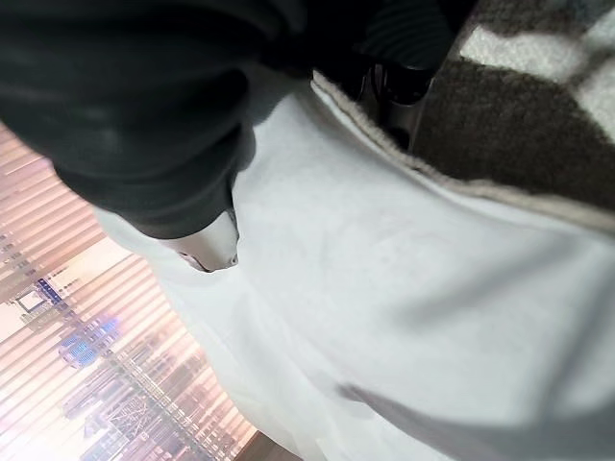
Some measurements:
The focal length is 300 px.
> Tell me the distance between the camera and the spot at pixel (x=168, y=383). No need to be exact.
85 cm.
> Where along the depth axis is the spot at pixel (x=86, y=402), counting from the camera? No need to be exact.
75 cm.
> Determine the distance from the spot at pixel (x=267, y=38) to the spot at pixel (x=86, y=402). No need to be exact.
95 cm.
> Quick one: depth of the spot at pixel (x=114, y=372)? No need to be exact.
80 cm.
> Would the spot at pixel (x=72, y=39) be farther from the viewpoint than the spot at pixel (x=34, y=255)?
No.
